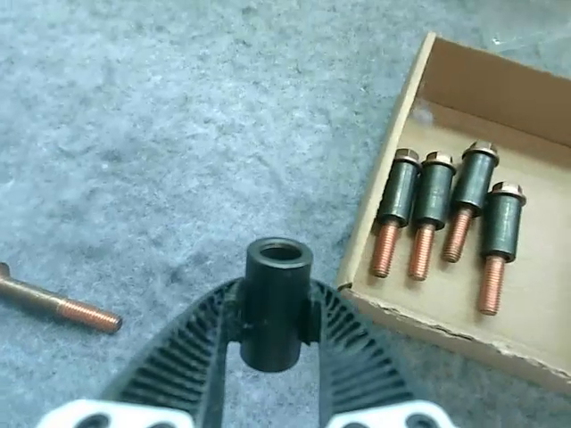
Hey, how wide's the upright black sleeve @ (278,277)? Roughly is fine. ~2 centimetres
